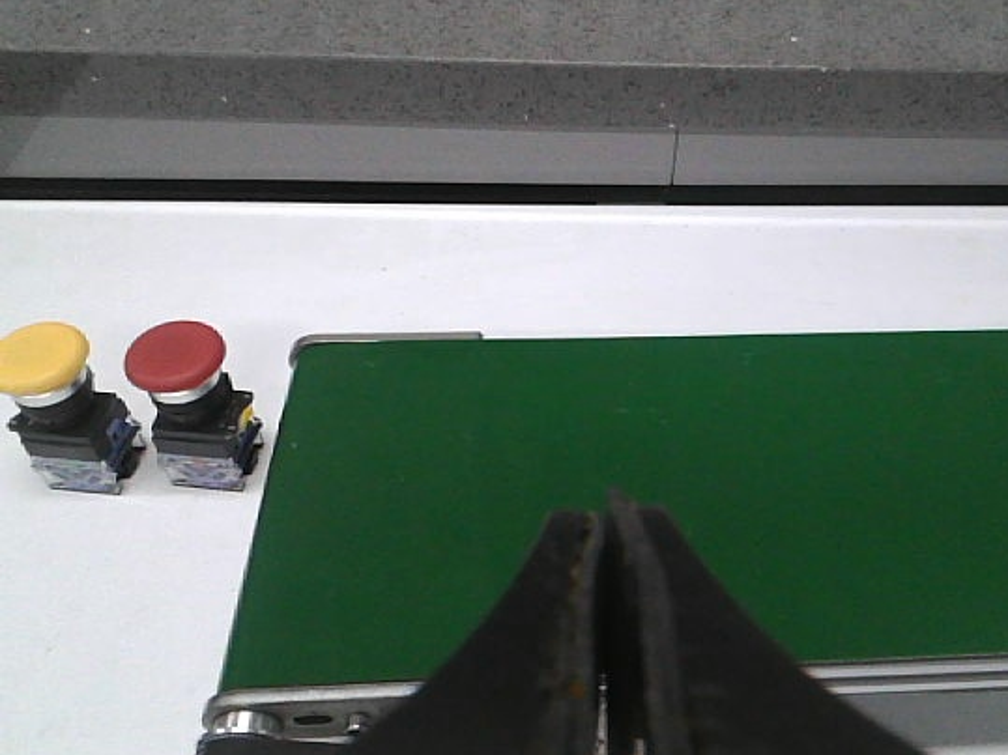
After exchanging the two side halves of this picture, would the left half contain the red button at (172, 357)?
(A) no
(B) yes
A
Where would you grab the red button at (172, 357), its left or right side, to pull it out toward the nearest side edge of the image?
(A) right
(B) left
B
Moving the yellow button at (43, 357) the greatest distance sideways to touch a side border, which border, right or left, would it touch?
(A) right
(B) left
A
